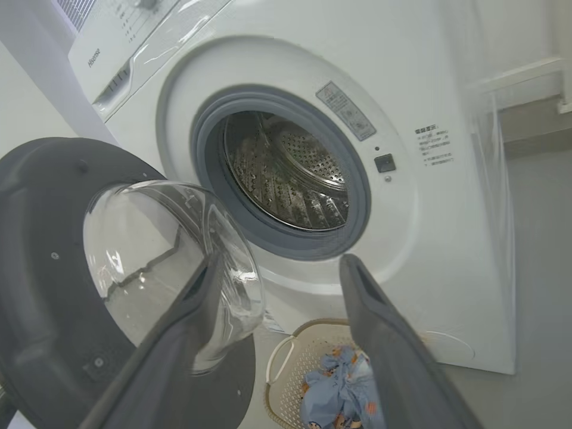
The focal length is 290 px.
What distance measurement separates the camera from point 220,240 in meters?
0.411

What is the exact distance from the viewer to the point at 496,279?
38.1cm

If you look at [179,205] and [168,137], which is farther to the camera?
[168,137]

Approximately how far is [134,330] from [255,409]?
524 mm

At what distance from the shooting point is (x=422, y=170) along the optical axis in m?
0.332

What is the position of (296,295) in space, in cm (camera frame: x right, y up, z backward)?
(2.1, -17.6, -63.3)

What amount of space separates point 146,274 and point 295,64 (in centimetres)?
28.7

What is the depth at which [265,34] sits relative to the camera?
1.021 ft

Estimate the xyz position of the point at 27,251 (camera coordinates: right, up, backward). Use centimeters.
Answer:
(-21.4, -3.0, -22.7)

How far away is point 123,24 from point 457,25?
0.415 m

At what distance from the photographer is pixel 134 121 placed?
1.660 ft

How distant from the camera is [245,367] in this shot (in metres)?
0.432

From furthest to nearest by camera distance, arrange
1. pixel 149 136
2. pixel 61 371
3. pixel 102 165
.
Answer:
pixel 149 136, pixel 102 165, pixel 61 371

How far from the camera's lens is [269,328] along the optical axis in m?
0.839

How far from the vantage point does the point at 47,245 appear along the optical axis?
0.797ft

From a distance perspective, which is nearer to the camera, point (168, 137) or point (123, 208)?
point (123, 208)

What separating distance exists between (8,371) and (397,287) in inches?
18.51

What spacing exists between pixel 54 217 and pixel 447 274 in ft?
1.545

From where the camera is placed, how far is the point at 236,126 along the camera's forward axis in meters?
0.622

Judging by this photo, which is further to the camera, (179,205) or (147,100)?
(147,100)

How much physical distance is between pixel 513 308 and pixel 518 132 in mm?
713

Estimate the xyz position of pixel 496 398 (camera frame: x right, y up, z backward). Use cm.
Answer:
(35.4, -31.0, -49.5)

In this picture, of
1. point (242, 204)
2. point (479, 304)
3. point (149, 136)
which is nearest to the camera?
point (479, 304)
